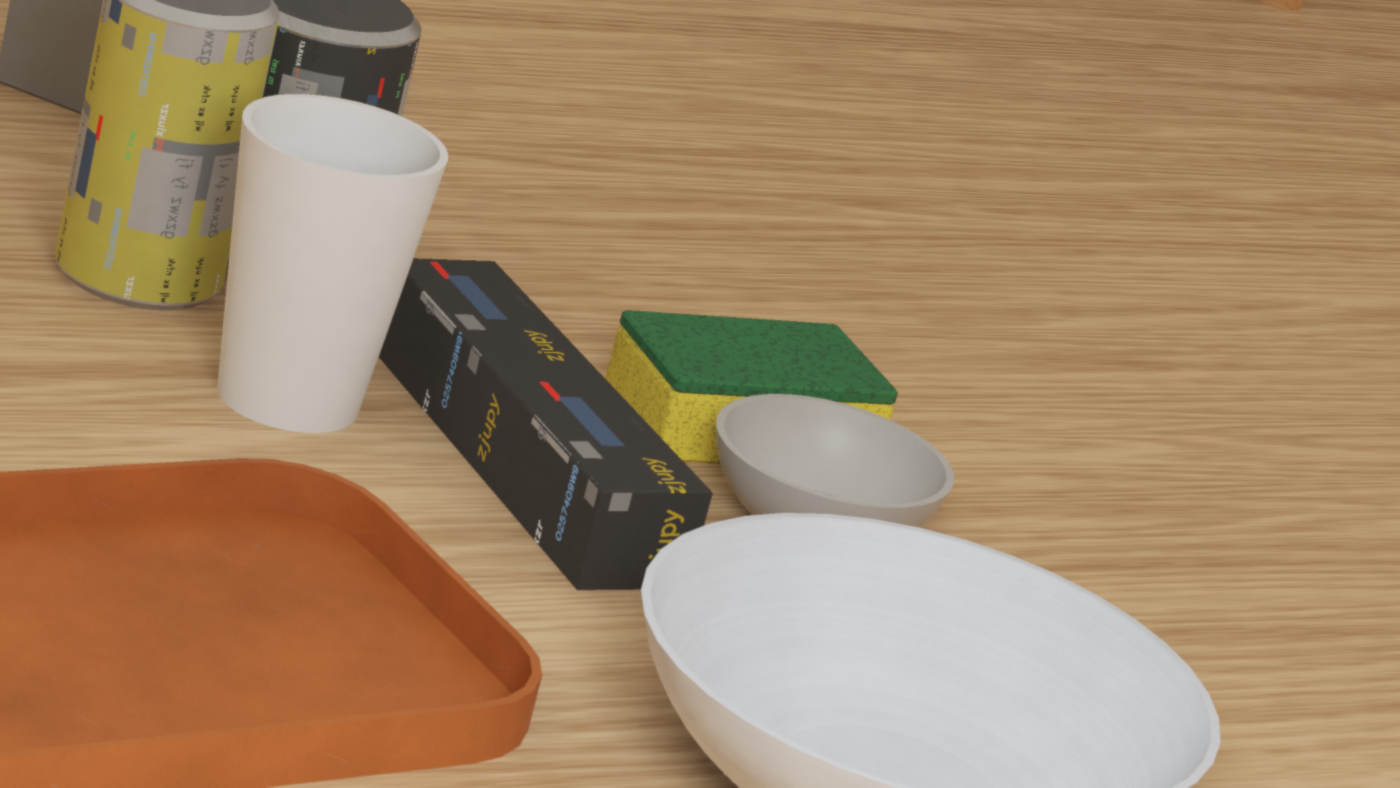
[request] How far away from the viewer does the cup at (319, 254) sit? In m, please. Leave out the unit.
[reply] 1.39
[request] What depth does the camera see the sponge at (731, 367) at? In m, please. Leave out the unit.
[reply] 1.49
[request] What's the 3D distance the sponge at (731, 367) to the surface at (633, 5)? In m, please. Leave out the unit.
[reply] 0.54
